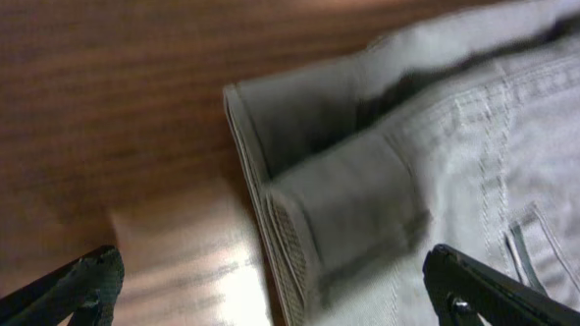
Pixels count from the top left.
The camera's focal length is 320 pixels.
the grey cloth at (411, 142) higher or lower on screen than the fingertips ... higher
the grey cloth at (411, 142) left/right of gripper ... right
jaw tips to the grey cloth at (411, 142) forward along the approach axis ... 1.5 cm
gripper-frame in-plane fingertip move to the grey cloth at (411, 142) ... right 4.1 cm, then up 3.2 cm
